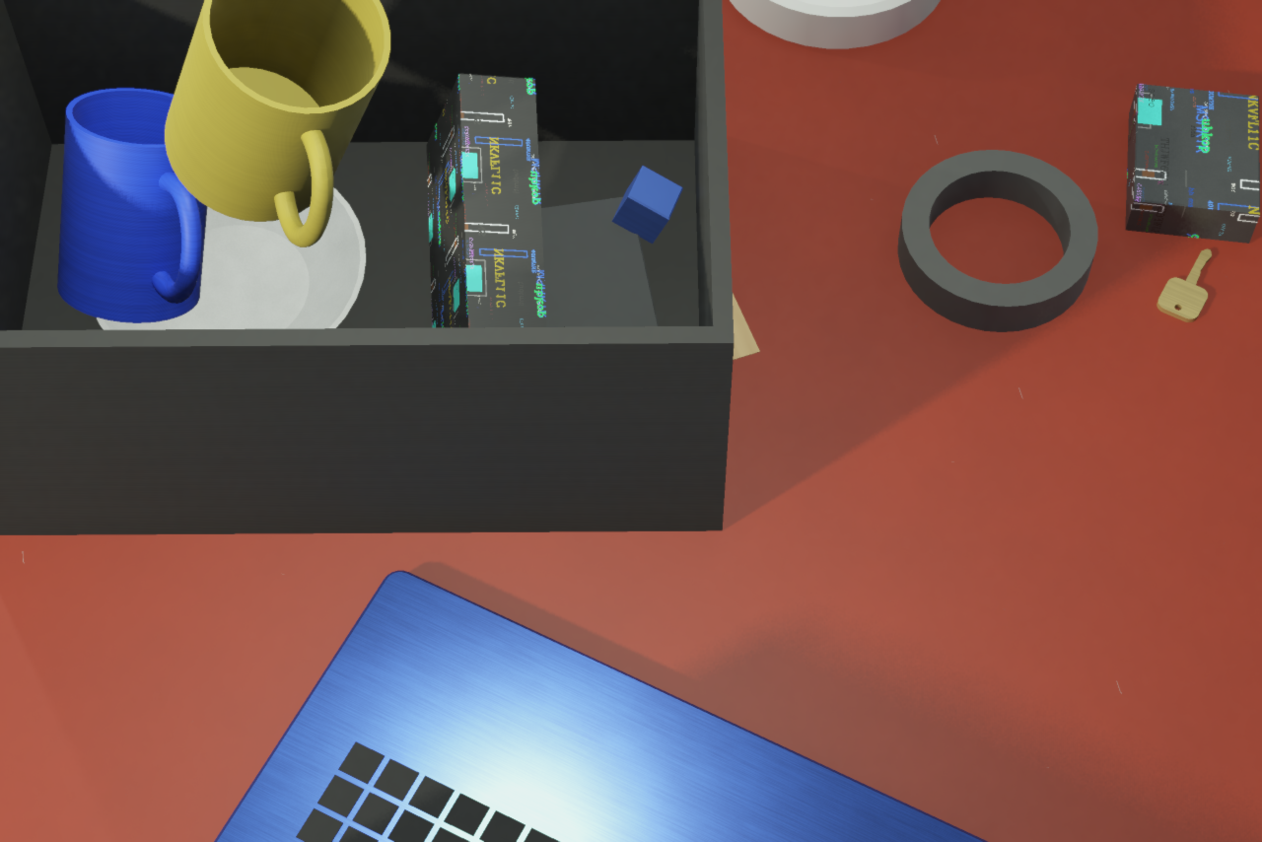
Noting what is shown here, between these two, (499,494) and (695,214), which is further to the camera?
(695,214)

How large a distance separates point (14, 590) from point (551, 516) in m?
0.271

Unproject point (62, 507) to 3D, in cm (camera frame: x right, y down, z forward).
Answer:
(-28.2, 4.3, 115.3)

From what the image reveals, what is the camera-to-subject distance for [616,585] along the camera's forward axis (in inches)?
45.68

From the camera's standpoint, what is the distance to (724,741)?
43.38 inches

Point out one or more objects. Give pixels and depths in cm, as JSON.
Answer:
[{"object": "box", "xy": [1193, 164], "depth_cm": 126.6}]

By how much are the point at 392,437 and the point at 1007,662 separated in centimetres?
31.9

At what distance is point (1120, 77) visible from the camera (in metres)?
1.335

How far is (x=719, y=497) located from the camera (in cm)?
114.8

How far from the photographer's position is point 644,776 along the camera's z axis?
1.093 meters

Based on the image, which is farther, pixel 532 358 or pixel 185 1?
pixel 185 1

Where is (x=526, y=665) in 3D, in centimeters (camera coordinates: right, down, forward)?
(-5.0, 11.8, 112.4)

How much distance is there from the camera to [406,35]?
1232mm

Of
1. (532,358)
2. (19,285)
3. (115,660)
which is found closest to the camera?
(532,358)

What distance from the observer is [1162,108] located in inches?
50.66

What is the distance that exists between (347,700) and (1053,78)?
55.0 centimetres

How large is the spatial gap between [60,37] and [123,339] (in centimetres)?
27.0

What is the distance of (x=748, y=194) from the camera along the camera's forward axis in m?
1.291
